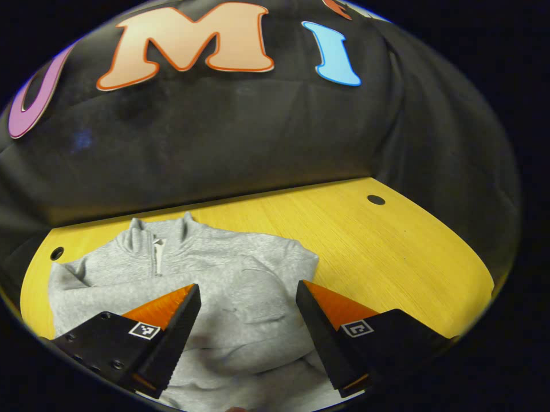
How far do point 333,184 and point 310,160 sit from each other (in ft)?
0.419

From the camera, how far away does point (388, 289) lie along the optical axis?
0.753 feet

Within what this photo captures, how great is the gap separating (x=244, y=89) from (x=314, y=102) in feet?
0.531

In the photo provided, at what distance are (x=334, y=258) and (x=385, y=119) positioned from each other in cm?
50.0

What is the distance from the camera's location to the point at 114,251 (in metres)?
0.228

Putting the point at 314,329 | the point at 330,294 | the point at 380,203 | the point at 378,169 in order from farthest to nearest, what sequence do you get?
the point at 378,169 > the point at 380,203 > the point at 330,294 > the point at 314,329

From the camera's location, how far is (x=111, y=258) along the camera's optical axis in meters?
0.212

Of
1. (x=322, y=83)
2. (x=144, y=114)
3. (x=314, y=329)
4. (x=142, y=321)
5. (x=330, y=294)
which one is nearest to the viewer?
(x=142, y=321)

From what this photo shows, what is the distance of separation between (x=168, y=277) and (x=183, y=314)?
155 millimetres

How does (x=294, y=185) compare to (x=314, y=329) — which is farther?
(x=294, y=185)

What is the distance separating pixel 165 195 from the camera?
357 mm

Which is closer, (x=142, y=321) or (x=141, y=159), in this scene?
(x=142, y=321)

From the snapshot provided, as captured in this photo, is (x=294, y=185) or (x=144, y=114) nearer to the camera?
(x=144, y=114)

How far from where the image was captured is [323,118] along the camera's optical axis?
384 mm

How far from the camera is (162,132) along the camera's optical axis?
27.8 centimetres

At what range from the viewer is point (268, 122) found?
1.123ft

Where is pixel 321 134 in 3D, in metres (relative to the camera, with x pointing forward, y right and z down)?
(0.410, 0.120, -0.198)

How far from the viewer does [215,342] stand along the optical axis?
13.6cm

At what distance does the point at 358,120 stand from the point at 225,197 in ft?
1.420

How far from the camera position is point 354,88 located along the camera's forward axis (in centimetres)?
34.9

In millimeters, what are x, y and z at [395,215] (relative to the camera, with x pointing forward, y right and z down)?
(412, 321, 26)

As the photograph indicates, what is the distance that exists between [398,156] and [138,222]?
842 millimetres

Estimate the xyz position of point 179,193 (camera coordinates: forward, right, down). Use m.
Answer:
(0.370, -0.214, -0.034)
